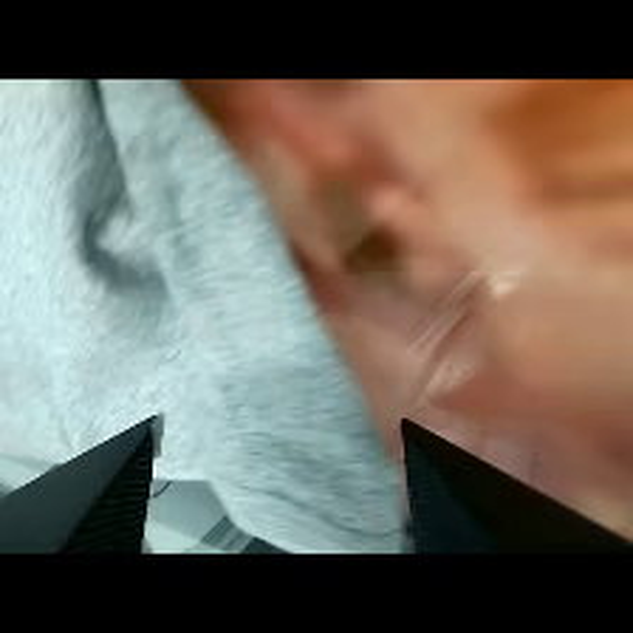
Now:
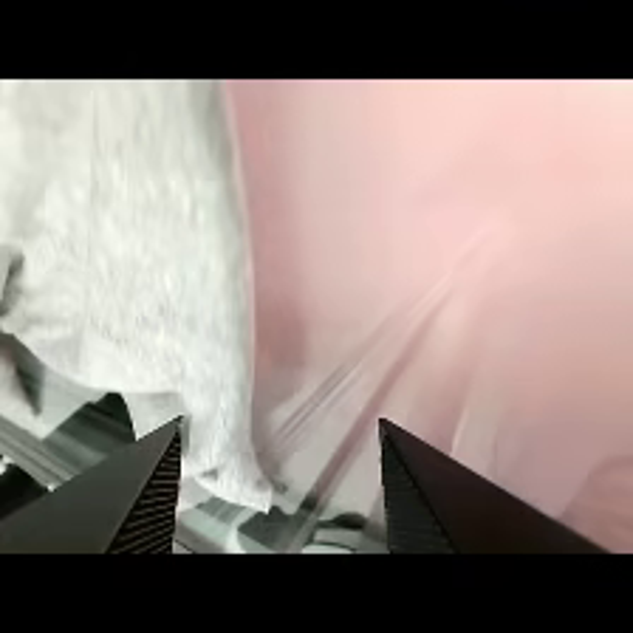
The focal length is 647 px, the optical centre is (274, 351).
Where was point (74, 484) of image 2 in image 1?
on the gripper
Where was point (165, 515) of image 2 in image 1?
on the gripper
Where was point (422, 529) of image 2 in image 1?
on the gripper
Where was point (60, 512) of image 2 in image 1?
on the gripper
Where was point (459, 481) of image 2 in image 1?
on the gripper
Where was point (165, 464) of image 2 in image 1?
on the gripper
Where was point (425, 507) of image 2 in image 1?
on the gripper
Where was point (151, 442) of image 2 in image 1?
on the gripper
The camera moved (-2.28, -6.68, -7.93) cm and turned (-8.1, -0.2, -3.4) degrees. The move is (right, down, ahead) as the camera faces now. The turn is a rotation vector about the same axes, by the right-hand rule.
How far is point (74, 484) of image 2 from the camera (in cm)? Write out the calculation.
In image 1: it moves with the camera, so can't triangulate
Estimated depth ≈ 14.9 cm
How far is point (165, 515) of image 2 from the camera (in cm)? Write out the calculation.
In image 1: it moves with the camera, so can't triangulate
Estimated depth ≈ 18.0 cm
